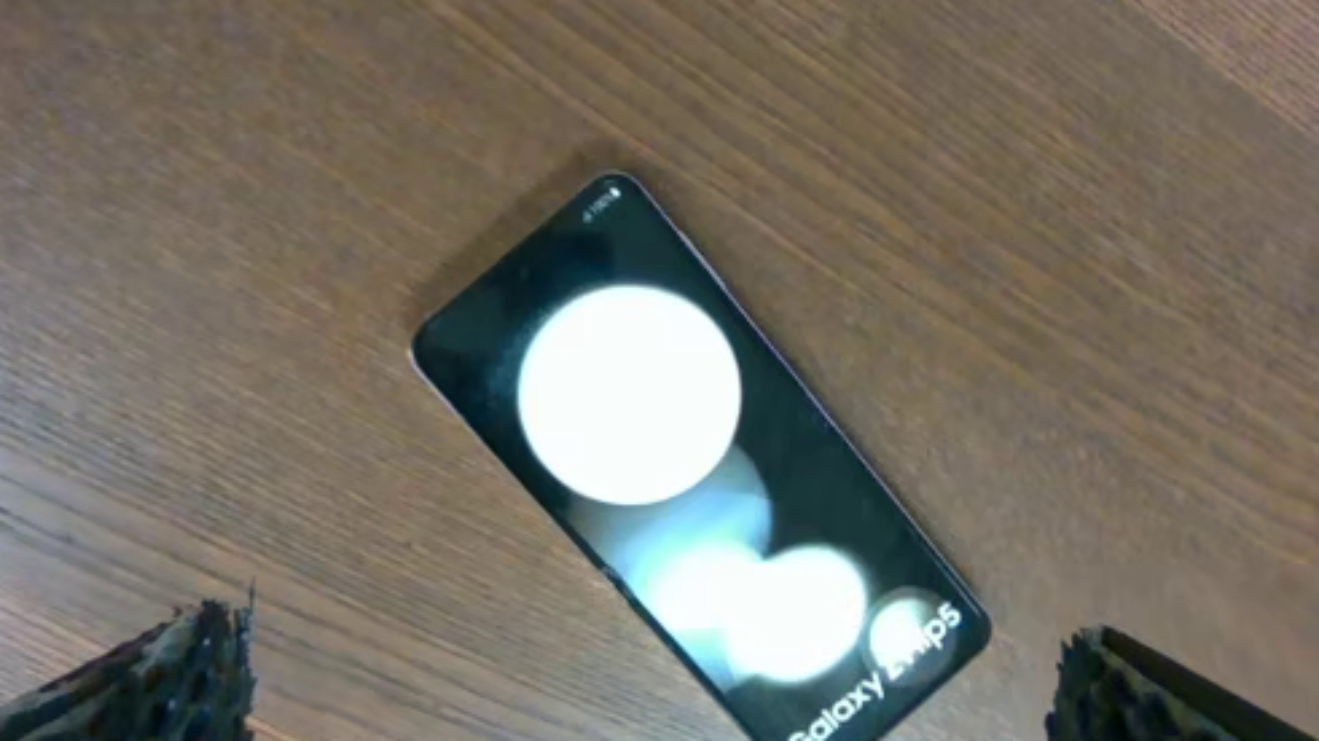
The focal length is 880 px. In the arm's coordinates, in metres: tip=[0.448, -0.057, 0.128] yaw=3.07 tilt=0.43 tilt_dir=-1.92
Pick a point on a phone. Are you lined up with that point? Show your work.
Phone: pixel (605, 369)
Going straight down, the gripper lands at: (601, 468)
Error right in the image ≈ 0.000 m
Error up in the image ≈ 0.025 m
Image right, in the arm's axes = (cos(yaw), sin(yaw)) = (cos(3.07), sin(3.07)) = (-0.997, 0.072)
Image up, in the arm's axes = (-sin(yaw), cos(yaw)) = (-0.072, -0.997)
Move = error right × image right + error up × image up = 0.000 × (-0.997, 0.072) + 0.025 × (-0.072, -0.997) = (-0.002, -0.025) m
Goal = tip + move = (0.448, -0.057) + (-0.002, -0.025) = (0.446, -0.082) m
Length of the move = √((-0.002)² + (-0.025)²) = 0.025 m
Lined up (within 0.02 m)? 0.025 ≥ 0.02, so no
